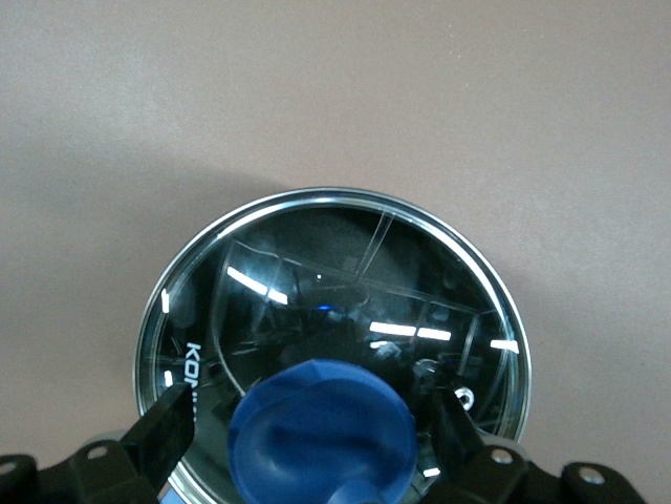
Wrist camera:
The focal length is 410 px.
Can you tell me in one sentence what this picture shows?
A round, shiny lid with a metal rim and a blue knob sits between two black gripper fingers, in front of a plain greyish-beige surface.
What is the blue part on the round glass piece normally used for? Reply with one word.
Lifting
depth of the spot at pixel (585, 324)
26.1 centimetres.
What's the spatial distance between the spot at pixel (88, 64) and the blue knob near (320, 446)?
Close to 25.4 centimetres.
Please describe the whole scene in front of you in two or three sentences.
My two black gripper fingers reach in from the bottom corners, on either side of a blue knob on a round, dark-looking glass lid. The glass has a shiny metal rim, white lettering on its left side and bright reflections of lights. Around it is a plain greyish-beige surface with a soft shadow to the left.
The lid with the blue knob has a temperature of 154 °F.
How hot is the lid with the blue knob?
The lid is at 154 °F.
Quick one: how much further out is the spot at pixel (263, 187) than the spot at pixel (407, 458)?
12.2 centimetres.
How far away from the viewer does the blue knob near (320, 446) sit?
The blue knob near (320, 446) sits about 13.4 centimetres away.
